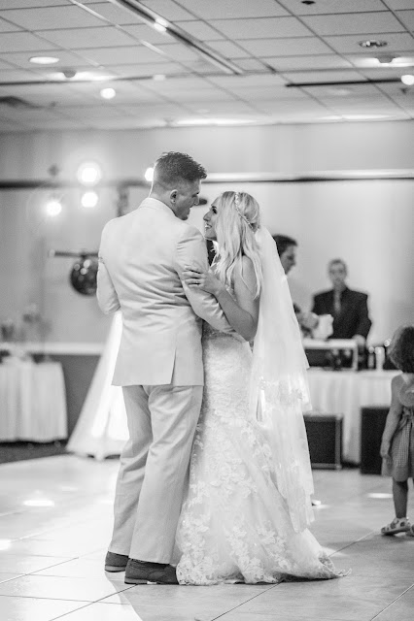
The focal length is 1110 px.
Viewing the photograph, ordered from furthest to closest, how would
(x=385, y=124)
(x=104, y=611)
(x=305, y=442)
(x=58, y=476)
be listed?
1. (x=385, y=124)
2. (x=58, y=476)
3. (x=305, y=442)
4. (x=104, y=611)

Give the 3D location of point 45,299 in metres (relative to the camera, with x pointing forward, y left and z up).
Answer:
(11.55, 1.68, 0.12)

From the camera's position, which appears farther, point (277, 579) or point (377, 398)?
point (377, 398)

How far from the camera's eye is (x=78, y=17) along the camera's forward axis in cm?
716

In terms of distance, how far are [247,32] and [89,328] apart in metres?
4.64

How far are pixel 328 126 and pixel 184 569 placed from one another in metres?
7.12

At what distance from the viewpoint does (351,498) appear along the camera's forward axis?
706cm

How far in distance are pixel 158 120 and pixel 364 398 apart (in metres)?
3.50

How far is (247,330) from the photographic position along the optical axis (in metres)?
4.28

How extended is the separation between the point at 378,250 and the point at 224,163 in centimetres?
173

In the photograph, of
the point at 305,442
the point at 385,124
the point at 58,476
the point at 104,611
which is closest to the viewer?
the point at 104,611

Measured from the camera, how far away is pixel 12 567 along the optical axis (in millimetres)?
4461

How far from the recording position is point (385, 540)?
532cm

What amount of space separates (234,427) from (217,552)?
1.56ft

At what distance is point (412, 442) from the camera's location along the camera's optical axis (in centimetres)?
551

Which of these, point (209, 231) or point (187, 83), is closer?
point (209, 231)

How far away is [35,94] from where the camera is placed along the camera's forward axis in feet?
31.4

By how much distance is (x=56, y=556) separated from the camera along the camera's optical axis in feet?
15.5

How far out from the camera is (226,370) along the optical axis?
4.30 metres

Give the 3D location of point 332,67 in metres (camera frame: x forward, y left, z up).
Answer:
(8.44, -0.96, 1.85)

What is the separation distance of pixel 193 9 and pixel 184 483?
146 inches

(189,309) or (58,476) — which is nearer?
(189,309)

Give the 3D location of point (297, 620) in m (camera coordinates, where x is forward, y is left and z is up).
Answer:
(3.60, -0.29, -1.01)
